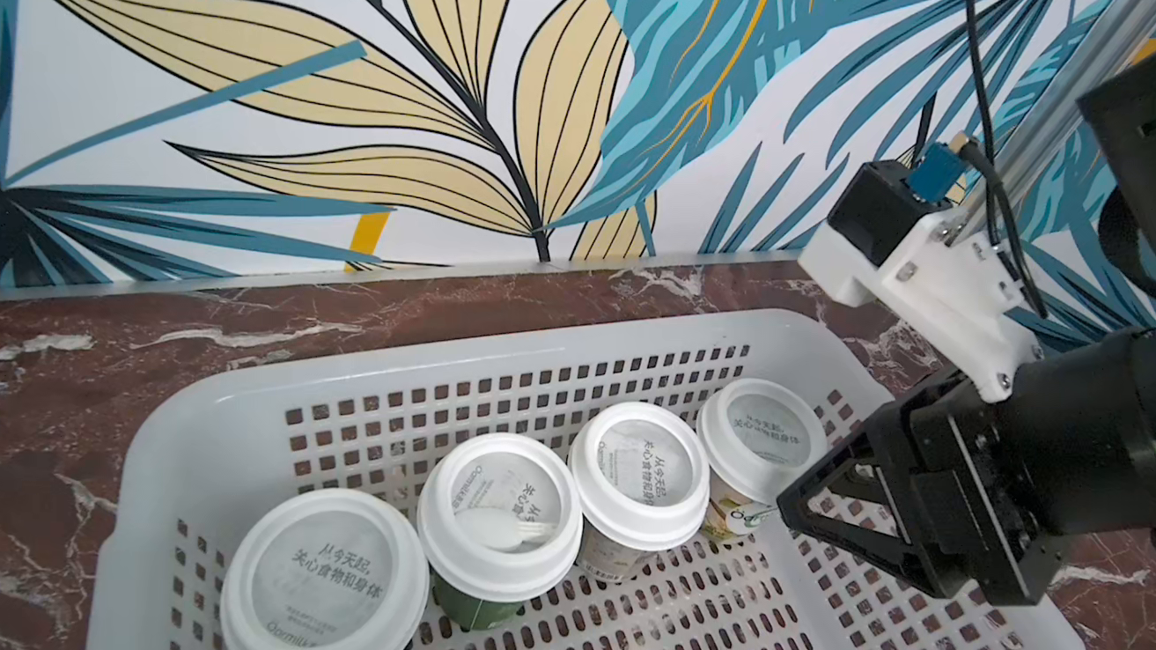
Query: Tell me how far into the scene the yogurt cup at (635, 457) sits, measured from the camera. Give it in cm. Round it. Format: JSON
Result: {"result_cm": 30}
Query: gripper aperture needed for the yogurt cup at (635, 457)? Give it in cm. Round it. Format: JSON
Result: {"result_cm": 6}
